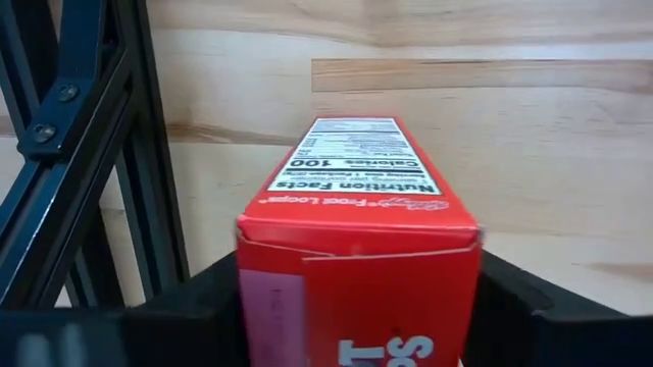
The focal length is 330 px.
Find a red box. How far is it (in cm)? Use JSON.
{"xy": [359, 251], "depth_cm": 5.7}
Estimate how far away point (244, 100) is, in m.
0.180
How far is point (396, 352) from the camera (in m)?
0.064
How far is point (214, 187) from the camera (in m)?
0.201
